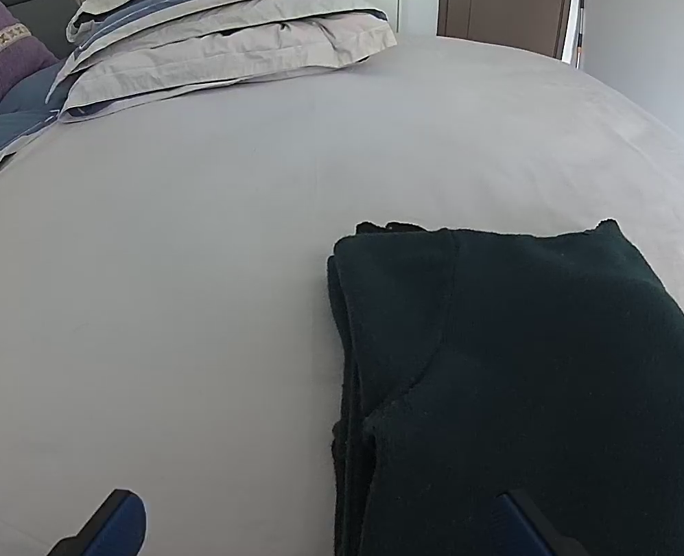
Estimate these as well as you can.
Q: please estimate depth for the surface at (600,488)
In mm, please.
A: 150 mm
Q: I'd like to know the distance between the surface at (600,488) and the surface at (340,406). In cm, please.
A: 14.5 cm
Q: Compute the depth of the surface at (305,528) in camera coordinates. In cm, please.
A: 17.0 cm
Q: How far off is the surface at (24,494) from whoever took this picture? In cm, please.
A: 16.8 cm
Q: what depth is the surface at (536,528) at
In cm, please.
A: 8.0 cm
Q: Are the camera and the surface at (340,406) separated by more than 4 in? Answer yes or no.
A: yes
